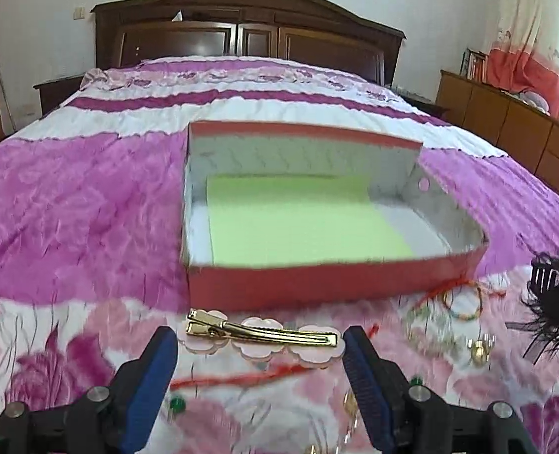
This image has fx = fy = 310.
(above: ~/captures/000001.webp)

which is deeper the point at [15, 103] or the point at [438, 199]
point at [15, 103]
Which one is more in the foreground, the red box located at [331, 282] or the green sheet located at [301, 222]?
red box
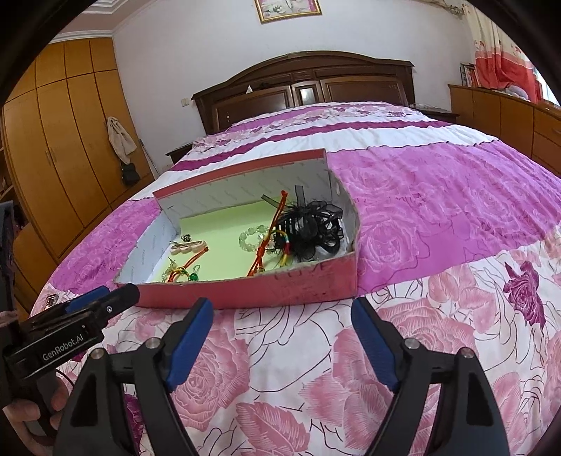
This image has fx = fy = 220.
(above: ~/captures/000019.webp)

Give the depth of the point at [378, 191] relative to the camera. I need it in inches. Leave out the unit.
11.2
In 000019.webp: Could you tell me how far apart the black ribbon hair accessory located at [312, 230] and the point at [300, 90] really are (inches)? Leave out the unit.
71.2
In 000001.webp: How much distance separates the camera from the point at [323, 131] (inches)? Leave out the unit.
12.2
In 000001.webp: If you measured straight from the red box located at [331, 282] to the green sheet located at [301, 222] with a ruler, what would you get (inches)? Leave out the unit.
4.4
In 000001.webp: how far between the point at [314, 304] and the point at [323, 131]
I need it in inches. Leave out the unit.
7.2
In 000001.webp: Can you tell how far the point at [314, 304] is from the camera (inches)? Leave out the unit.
8.7
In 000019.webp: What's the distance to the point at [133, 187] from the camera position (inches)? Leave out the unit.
73.1
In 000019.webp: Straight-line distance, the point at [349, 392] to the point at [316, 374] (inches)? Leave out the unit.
1.1
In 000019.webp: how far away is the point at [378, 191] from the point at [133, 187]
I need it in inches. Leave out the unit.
94.0
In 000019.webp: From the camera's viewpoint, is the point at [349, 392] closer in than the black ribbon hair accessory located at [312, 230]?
Yes
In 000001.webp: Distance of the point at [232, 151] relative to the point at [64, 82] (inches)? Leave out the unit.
66.7
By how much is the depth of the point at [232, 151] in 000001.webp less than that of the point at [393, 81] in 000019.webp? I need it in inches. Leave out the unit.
38.3
